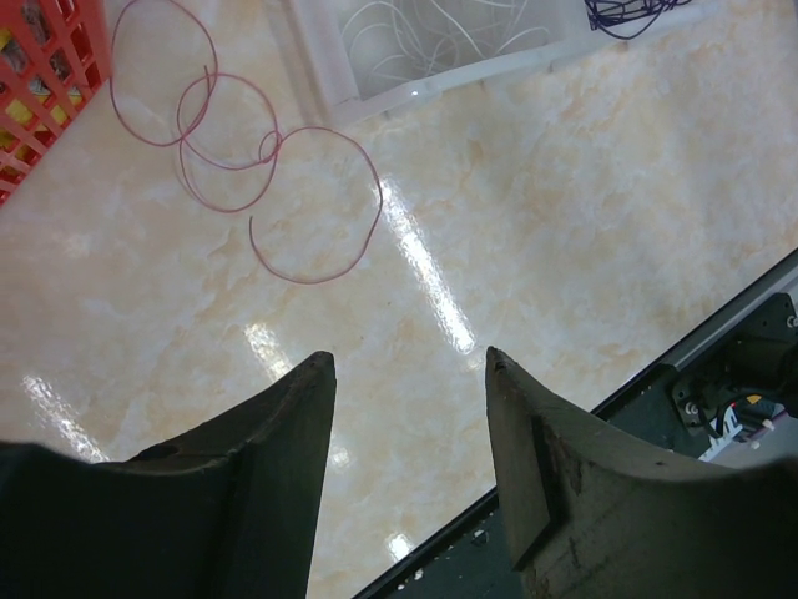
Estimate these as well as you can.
1. How far ahead of your fingertips is the red basket at (54, 40), counting only the way the gripper faces? In m, please.
0.138
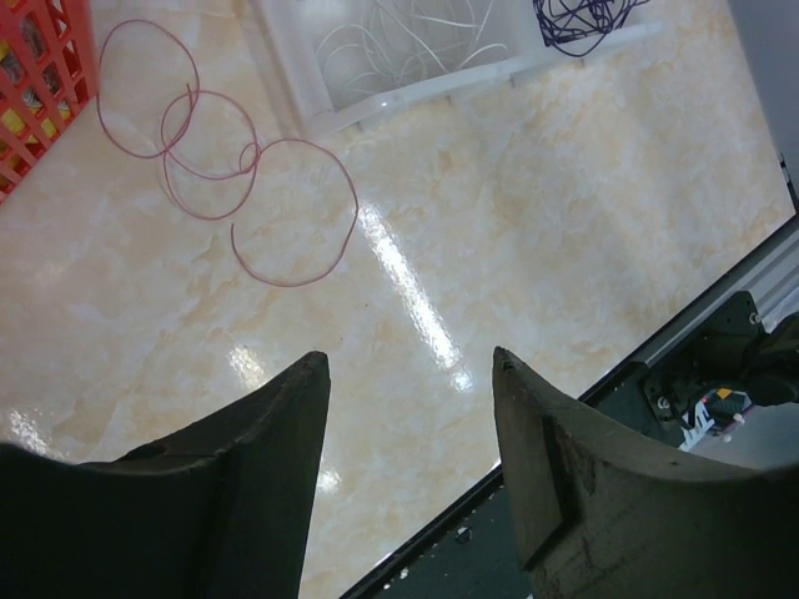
2. How far ahead of your fingertips is the red basket at (48, 63), counting only the way the gripper faces? In m, please.
0.158
